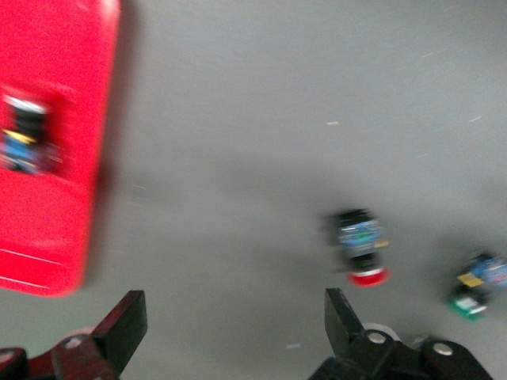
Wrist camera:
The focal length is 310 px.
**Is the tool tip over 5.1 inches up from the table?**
yes

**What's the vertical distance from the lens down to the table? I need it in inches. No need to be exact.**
12

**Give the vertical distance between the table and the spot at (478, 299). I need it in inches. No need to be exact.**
1

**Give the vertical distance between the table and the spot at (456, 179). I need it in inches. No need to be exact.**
0

